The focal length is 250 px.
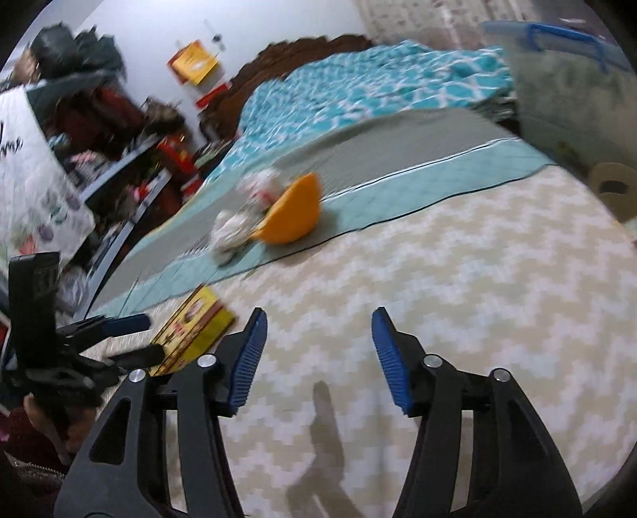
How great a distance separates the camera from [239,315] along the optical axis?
218 mm

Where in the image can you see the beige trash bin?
(614, 191)

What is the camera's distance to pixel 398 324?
149 mm

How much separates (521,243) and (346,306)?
0.479 feet

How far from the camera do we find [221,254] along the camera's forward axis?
0.282 m

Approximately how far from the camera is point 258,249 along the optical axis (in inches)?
11.10

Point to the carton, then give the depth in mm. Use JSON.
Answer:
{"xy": [193, 330], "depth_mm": 191}

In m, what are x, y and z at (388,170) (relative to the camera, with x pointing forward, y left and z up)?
(0.291, -0.089, 0.109)

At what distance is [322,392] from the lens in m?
0.138

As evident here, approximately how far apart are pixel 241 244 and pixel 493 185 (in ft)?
0.952

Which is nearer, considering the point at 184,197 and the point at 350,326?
the point at 350,326

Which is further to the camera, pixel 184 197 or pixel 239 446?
pixel 184 197

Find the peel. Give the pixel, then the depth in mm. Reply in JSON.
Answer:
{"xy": [292, 215], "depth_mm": 224}

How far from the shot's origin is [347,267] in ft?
0.665

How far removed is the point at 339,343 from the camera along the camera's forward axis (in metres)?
0.158

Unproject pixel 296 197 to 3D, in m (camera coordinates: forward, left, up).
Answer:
(0.218, 0.020, 0.054)

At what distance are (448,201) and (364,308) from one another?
130mm

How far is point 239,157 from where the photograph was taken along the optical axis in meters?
0.855

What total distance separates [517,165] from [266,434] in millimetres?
340

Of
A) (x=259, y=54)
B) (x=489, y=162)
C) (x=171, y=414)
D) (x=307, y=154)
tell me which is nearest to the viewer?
(x=171, y=414)
